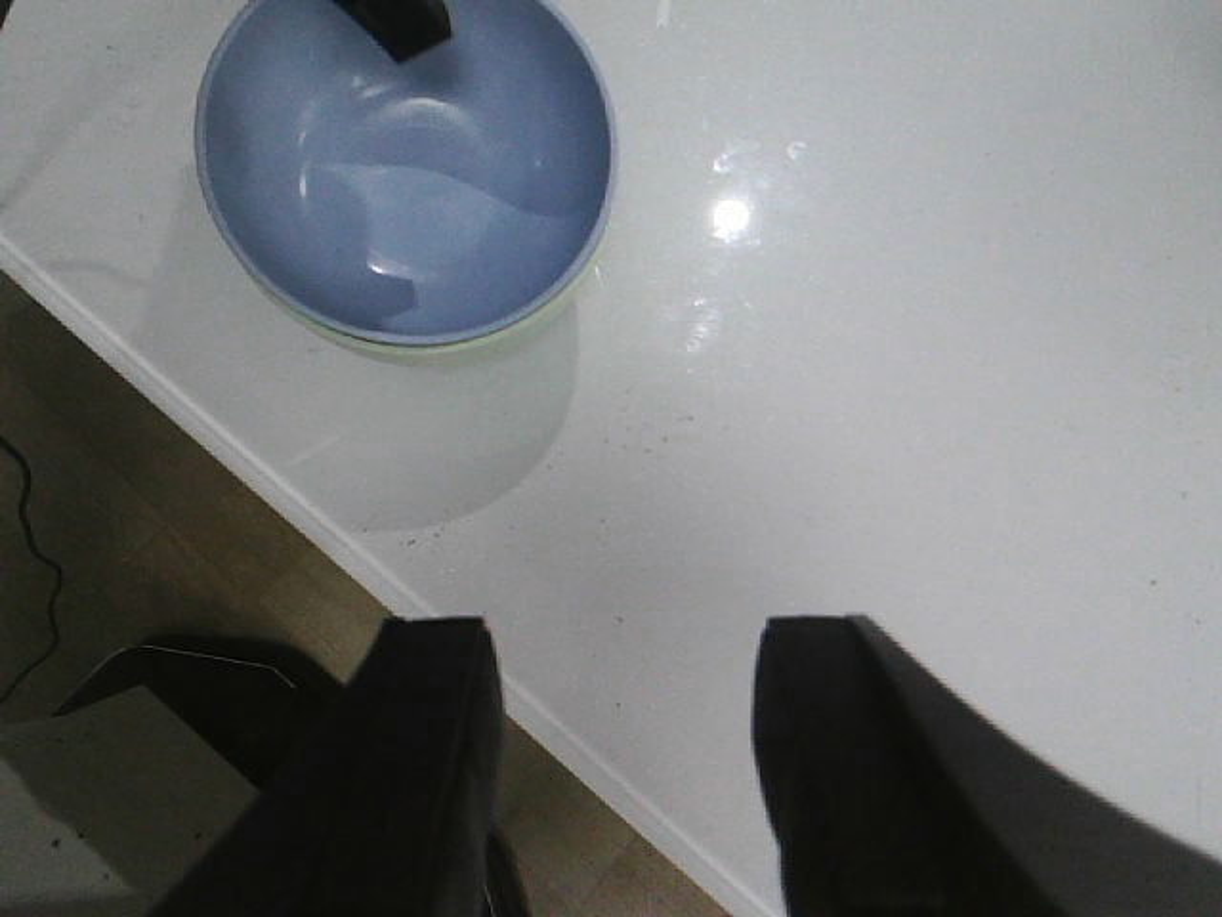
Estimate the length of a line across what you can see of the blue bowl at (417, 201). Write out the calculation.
Real size ≈ 13.5 cm
Opposite edges: (199, 172), (611, 172)
Size in the image = 611 - 199 = 412 px
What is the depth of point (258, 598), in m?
1.188
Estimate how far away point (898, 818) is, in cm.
8.1
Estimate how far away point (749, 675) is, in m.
0.338
